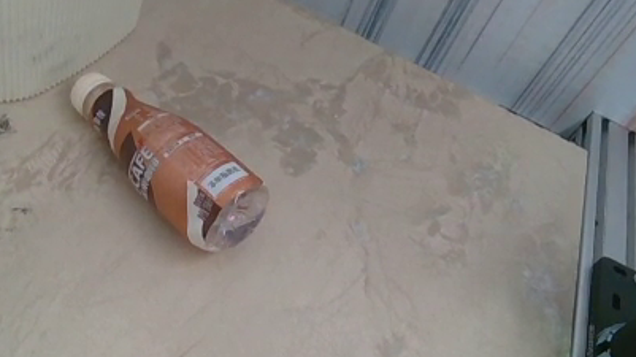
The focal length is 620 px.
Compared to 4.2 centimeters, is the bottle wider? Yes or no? yes
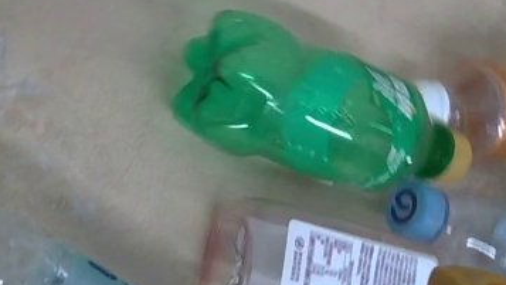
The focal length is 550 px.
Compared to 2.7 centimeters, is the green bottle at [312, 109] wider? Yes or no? yes
